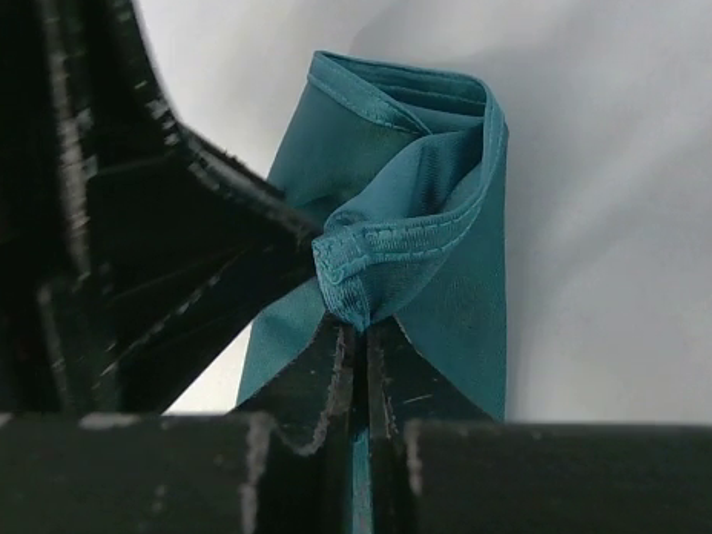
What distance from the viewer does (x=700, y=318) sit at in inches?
6.33

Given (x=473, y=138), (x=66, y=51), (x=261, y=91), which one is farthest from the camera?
(x=261, y=91)

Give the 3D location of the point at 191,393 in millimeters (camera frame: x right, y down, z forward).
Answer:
(-68, 51, 250)

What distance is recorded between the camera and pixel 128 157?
0.102 meters

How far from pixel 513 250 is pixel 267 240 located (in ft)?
0.277

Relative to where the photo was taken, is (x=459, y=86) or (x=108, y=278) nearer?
(x=108, y=278)

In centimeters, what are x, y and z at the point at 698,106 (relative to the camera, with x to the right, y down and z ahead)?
(9.4, -4.4, 16.0)

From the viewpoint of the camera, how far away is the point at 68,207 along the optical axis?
3.87 inches

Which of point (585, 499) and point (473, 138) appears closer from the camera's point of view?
point (585, 499)

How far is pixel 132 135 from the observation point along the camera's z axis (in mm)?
99

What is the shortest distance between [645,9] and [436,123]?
6.8cm

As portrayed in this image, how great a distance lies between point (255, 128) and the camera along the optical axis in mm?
240

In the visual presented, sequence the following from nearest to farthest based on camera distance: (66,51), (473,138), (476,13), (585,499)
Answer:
(585,499) < (66,51) < (473,138) < (476,13)

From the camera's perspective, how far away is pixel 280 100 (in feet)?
0.765

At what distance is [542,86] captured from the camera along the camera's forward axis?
0.181 metres

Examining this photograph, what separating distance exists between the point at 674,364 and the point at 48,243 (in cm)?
15.6

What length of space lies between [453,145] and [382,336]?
2.59 inches

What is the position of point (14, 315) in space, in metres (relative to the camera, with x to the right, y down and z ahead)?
(-0.058, 0.008, 0.102)

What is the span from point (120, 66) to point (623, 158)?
0.139m

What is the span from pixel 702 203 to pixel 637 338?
41mm

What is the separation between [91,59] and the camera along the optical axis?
0.087 m

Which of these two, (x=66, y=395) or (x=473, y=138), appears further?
(x=473, y=138)

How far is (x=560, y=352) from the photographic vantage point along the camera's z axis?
0.590ft
